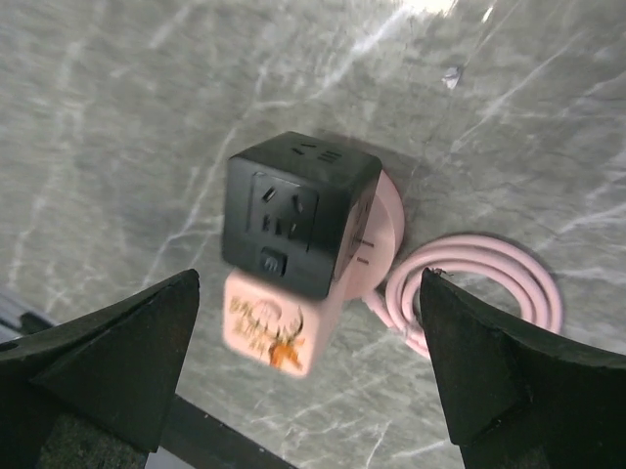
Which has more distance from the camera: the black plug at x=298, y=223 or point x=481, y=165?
The farther one is point x=481, y=165.
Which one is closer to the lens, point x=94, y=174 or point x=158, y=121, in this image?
I'd say point x=158, y=121.
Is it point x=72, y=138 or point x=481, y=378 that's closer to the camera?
It's point x=481, y=378.
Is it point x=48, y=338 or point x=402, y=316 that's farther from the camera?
I'd go with point x=402, y=316.
